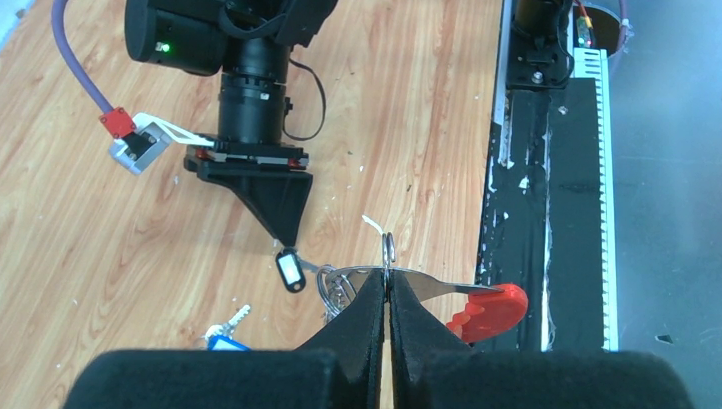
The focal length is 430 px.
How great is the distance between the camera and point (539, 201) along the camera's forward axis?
443 millimetres

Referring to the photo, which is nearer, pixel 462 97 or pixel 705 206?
pixel 705 206

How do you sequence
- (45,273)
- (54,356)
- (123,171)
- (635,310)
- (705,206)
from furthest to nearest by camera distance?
1. (123,171)
2. (45,273)
3. (54,356)
4. (705,206)
5. (635,310)

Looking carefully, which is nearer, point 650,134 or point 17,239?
point 650,134

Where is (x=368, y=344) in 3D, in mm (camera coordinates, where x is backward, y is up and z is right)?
(-81, -27, 1)

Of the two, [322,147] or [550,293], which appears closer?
[550,293]

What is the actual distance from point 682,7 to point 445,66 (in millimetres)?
316

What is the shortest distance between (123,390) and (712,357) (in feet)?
1.558

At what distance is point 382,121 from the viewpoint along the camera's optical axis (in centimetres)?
51.6

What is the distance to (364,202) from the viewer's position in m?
0.472

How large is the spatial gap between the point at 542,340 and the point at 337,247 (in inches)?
8.62

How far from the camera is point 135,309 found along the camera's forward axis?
45.4 centimetres

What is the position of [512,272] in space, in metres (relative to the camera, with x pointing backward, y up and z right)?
(-0.414, -0.067, 0.149)

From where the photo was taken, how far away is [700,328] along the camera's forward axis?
0.365 metres

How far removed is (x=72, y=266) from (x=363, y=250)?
0.322 meters

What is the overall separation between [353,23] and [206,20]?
0.298 meters

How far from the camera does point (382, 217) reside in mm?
461

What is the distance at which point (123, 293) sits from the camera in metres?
0.464

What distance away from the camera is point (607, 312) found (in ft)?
1.255

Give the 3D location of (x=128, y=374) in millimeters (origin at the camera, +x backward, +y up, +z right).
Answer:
(-33, -13, -18)

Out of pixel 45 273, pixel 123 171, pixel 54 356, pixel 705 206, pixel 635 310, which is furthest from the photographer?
pixel 123 171

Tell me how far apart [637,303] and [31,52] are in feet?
2.753

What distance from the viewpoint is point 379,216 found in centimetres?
46.2
